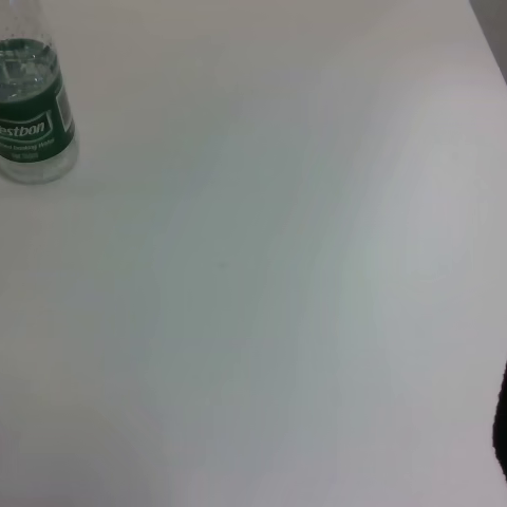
| fingers-to-bottle vertical offset, tool frame | 4.2 cm up |
| gripper advance to level with the bottle | 28.2 cm |
| lateral move to align with the bottle | 12.1 cm to the left |
